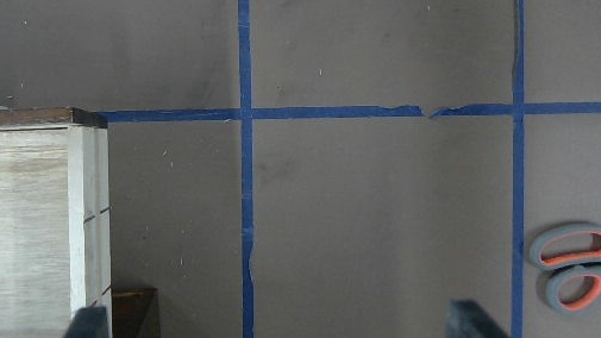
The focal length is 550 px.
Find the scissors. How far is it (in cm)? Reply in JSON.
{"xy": [590, 263], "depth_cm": 48.5}
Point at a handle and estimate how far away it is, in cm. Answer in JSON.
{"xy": [561, 233], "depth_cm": 48.5}
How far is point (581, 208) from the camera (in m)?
0.486
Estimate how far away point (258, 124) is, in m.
0.488
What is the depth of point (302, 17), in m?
0.484
